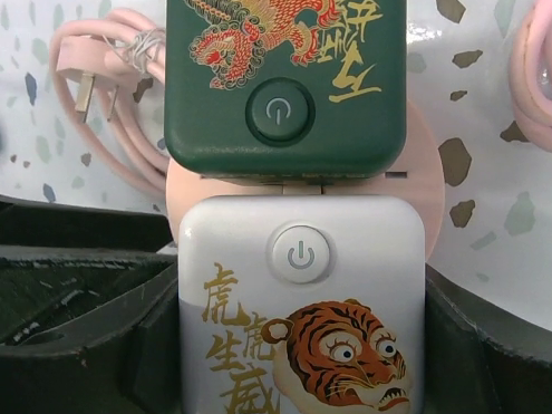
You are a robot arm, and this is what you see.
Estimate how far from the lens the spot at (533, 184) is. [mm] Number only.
156
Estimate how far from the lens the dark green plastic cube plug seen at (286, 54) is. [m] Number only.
0.097
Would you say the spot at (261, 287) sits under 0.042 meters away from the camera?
No
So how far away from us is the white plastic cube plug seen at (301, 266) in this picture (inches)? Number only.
3.8
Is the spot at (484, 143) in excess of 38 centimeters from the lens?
No
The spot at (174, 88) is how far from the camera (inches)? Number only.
3.9
